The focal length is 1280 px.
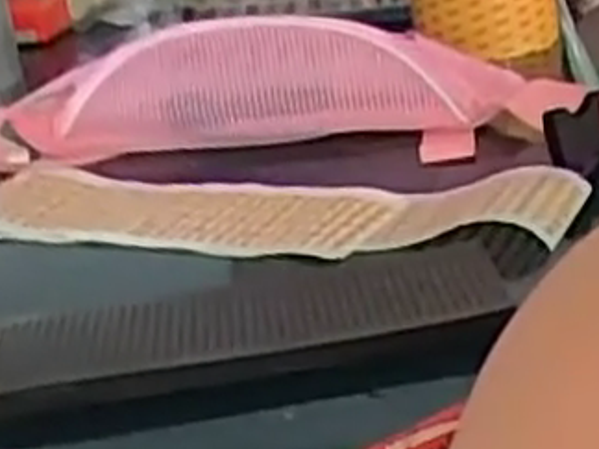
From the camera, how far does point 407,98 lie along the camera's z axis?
2.578ft

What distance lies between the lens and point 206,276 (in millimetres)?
644

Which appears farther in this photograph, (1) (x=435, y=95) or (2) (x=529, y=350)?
(1) (x=435, y=95)

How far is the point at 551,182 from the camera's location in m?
0.64

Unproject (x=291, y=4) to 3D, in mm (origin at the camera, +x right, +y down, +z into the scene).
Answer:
(-6, -193, 1156)

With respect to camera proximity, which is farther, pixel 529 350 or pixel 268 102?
pixel 268 102

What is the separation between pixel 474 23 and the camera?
0.93 metres

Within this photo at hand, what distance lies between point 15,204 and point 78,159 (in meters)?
0.10

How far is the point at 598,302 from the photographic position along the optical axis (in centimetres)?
34.3

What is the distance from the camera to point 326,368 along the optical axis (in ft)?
1.64

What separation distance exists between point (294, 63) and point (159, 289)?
19.6 centimetres

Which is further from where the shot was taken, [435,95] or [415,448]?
[435,95]

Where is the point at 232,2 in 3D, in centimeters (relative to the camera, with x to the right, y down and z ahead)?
(-5.8, -19.6, 116.6)

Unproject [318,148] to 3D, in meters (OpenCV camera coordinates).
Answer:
(0.013, -0.047, 0.804)

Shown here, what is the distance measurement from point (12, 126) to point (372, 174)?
228 mm

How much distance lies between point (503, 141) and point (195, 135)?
19.1cm

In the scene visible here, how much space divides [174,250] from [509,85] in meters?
0.23

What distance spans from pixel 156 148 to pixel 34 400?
349 millimetres

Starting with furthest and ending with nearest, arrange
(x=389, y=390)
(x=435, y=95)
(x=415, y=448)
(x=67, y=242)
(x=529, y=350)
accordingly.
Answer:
(x=435, y=95)
(x=67, y=242)
(x=389, y=390)
(x=415, y=448)
(x=529, y=350)

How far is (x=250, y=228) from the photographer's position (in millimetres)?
654

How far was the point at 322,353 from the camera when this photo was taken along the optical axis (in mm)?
499

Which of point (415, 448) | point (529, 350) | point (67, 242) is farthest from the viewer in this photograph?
point (67, 242)

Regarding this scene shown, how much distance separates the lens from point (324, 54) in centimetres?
78.0
